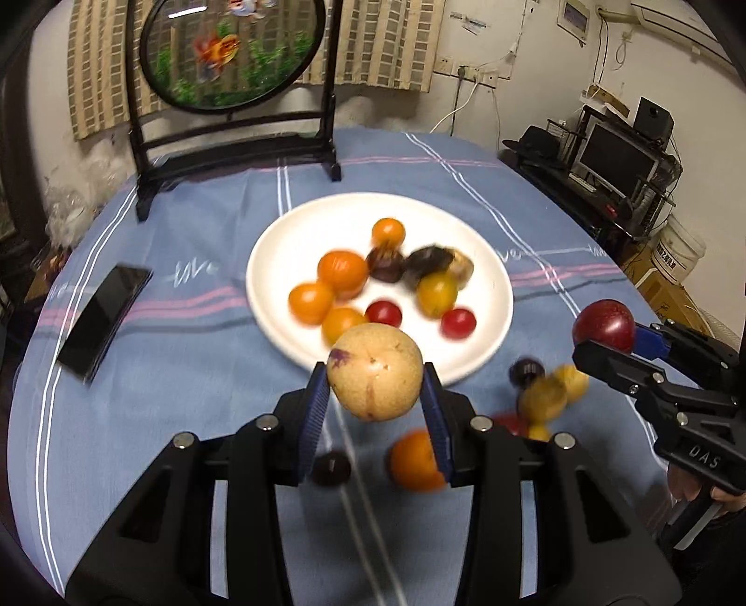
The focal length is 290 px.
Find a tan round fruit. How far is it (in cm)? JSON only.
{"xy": [374, 365], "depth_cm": 10.3}
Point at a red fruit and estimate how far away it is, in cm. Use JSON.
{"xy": [607, 322], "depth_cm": 10.8}
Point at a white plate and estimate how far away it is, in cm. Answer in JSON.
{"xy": [286, 255], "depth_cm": 28.7}
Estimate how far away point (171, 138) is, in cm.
33.2
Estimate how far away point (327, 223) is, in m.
0.33
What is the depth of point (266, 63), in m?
0.32
